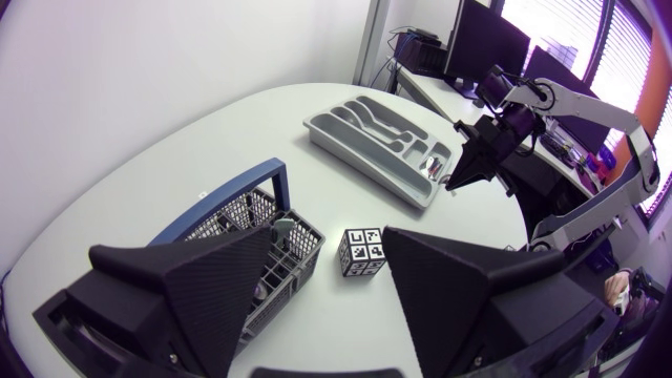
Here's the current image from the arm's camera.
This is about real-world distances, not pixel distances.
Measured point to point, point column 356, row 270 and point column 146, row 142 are 0.62 meters apart.
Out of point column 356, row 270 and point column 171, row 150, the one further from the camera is point column 171, row 150.
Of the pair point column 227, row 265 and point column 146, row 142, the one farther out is point column 146, row 142.
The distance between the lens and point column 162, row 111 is 0.53 meters.
